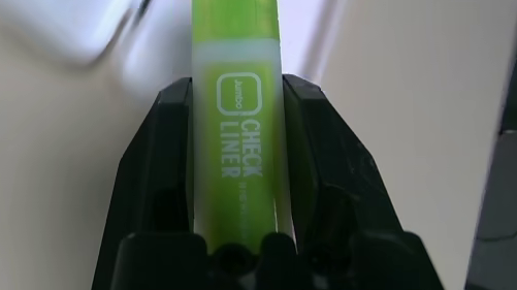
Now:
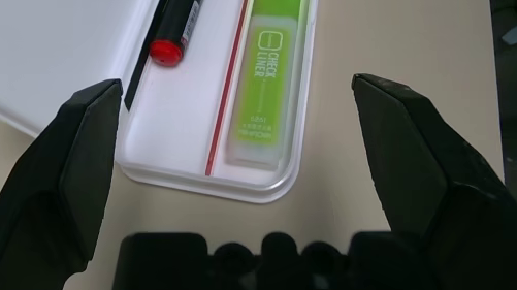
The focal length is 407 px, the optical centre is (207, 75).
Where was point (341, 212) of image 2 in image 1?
hidden
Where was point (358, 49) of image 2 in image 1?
[385, 11]
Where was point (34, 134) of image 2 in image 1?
[36, 27]
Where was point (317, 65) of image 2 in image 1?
[340, 18]
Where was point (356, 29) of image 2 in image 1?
out of view
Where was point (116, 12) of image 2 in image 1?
out of view
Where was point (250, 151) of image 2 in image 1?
hidden
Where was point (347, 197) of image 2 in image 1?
hidden
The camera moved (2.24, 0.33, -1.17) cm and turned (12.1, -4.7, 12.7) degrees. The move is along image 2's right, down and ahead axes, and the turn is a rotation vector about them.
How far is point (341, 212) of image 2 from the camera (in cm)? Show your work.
In image 1: hidden, so can't triangulate
Estimated depth: about 17.0 cm
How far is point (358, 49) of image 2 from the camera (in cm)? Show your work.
In image 1: (385, 11)
Lens distortion: small
Corrected for the turn = (385, 11) rotated by (-12.1, 4.7, -12.7) degrees = (412, 54)
Shift in x = 412 - 358 = 54 px
Pixels from centre = 412 - 207 = 205 px
Depth = (focal length * move right - pixels from centre * move ahead) / shift = (407 * 2.24 - 205 * (-1.17)) / 54 = (911.68 - (-239.85)) / 54 = 1151.53 / 54 = 21.3 cm
